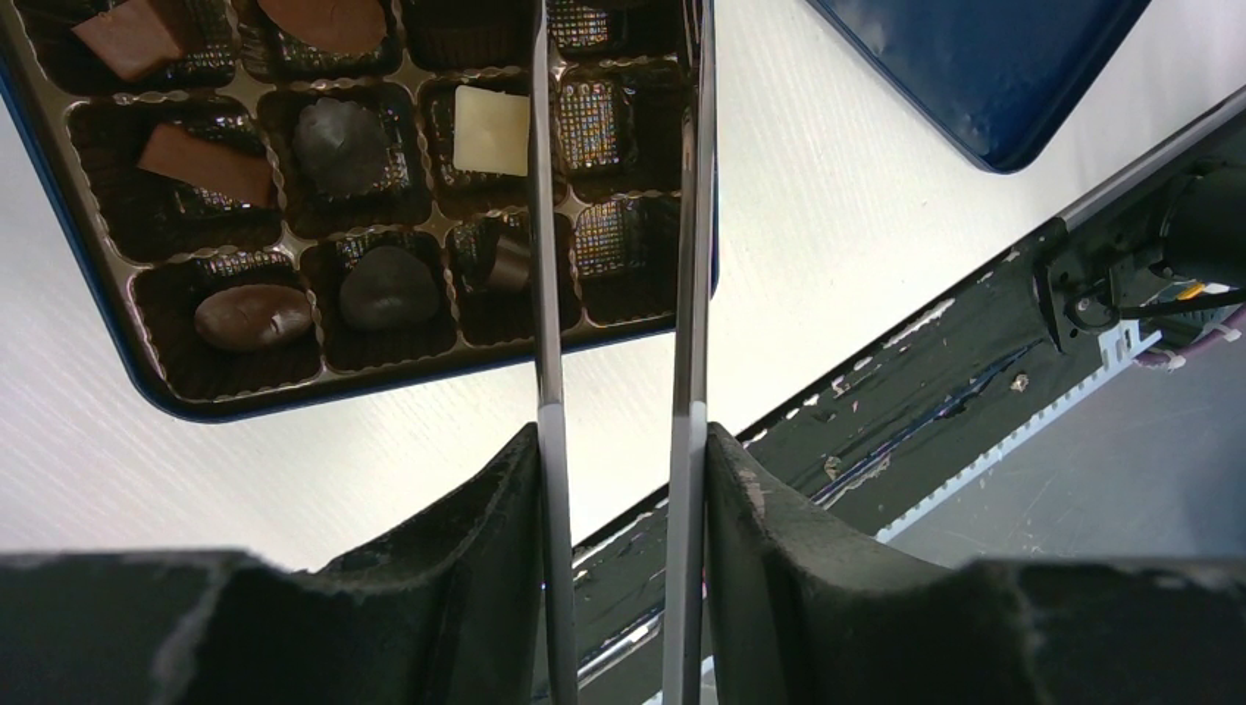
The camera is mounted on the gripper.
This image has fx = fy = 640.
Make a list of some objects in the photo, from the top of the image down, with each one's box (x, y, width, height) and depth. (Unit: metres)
- brown chocolate: [72, 0, 131, 82], 0.166 m
- dark blue lid: [811, 0, 339, 172], 0.298 m
- chocolate box: [0, 0, 695, 420], 0.178 m
- white chocolate: [453, 85, 77, 91], 0.217 m
- brown chocolate: [292, 98, 97, 99], 0.203 m
- brown chocolate: [138, 123, 135, 84], 0.187 m
- brown chocolate: [486, 235, 44, 57], 0.230 m
- brown chocolate: [339, 245, 103, 87], 0.222 m
- brown chocolate: [194, 285, 118, 67], 0.213 m

